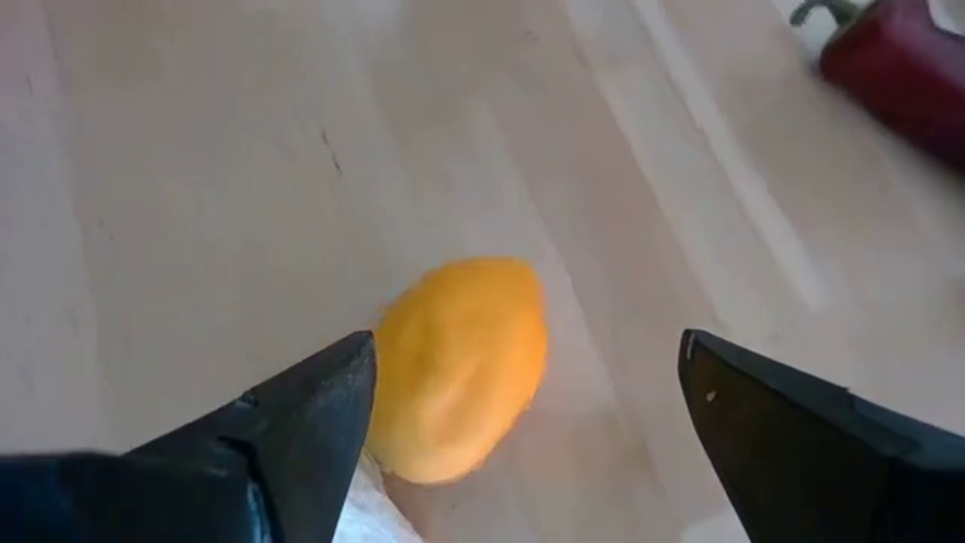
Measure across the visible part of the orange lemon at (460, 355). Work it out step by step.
Real span ≈ 6.9 cm
Edge pixels: (450, 482), (468, 258)
Apparent span = √((468 − 450)² + (482 − 258)²) = 225 px
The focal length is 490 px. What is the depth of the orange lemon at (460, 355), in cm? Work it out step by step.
Distance from the camera = focal length × real span ÷ apparent span = 490 × 6.9 ÷ 225 = 15.0 cm
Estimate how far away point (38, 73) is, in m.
0.235
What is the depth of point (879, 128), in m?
0.208
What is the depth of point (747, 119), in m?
0.212
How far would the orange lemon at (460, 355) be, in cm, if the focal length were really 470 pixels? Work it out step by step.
Distance from the camera = focal length × real span ÷ apparent span = 470 × 6.9 ÷ 225 = 14.4 cm
